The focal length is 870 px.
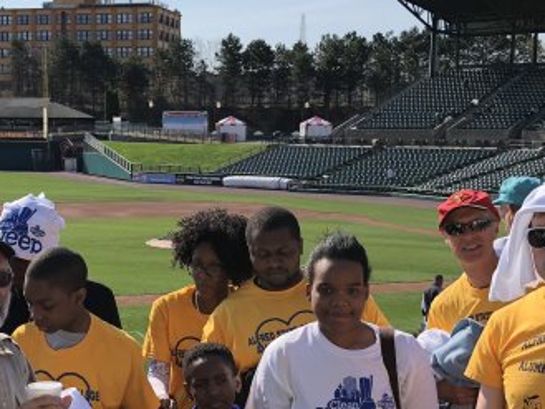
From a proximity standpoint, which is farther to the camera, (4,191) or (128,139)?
(128,139)

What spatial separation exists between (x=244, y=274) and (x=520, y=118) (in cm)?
5727

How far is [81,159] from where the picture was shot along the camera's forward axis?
211 ft

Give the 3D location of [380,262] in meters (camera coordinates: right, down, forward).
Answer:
(2.64, 1.47, 22.21)

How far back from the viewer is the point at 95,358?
377cm

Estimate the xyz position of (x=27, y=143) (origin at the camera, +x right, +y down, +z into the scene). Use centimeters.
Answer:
(-1812, -458, 6345)

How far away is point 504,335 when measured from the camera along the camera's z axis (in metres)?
3.23

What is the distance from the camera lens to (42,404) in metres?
2.75

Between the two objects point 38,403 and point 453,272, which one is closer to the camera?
point 38,403

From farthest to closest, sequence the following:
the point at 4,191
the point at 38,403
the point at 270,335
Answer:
the point at 4,191
the point at 270,335
the point at 38,403

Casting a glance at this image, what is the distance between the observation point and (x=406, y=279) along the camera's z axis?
19747mm

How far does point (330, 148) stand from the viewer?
60.0m

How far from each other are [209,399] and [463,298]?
1.81 metres

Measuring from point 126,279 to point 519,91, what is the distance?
5022 cm

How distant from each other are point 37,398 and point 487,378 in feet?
5.31

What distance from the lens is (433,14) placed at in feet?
219

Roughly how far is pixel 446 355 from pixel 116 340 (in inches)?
59.8

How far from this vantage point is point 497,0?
6177 cm

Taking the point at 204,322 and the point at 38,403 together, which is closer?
the point at 38,403

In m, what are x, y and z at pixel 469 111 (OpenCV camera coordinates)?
(13.28, -6.21, 62.96)

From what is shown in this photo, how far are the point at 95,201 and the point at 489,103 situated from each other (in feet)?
111

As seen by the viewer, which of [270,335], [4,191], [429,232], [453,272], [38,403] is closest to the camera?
[38,403]

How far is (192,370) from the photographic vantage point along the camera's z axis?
3.76m
